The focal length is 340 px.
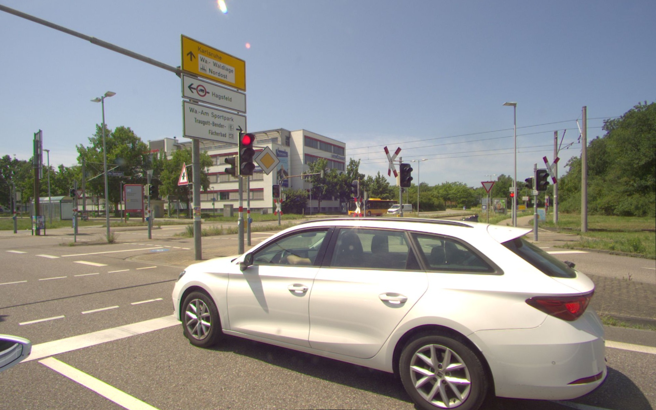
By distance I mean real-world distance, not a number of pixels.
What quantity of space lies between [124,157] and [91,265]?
55794mm

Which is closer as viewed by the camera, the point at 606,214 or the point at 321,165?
the point at 606,214

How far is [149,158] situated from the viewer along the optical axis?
63052 mm

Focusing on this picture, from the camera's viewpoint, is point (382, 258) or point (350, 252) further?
point (382, 258)

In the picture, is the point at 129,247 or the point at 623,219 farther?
the point at 623,219

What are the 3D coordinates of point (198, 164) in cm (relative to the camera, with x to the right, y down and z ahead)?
(-1958, -683, 5046)

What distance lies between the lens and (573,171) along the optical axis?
52344 millimetres

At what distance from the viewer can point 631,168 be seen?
33.8 meters

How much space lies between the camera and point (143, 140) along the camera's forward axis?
62022 mm

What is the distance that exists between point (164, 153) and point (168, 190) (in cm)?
2572

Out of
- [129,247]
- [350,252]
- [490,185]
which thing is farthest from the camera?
[490,185]

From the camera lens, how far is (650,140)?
34.7 m

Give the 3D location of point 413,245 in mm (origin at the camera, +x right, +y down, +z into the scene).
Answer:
(706, 269, 2772)

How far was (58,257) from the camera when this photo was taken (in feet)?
37.1

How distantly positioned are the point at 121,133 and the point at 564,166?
266 ft

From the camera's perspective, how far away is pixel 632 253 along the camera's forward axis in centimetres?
1156

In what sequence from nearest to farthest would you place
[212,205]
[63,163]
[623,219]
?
[623,219]
[212,205]
[63,163]

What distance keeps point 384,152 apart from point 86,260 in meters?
11.3

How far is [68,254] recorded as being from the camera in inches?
474

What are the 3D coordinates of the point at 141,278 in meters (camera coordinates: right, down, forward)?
(-4.39, 1.51, 7.89)

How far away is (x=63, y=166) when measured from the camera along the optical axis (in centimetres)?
6714

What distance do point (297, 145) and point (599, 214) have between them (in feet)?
148

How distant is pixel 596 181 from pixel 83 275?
49009 mm
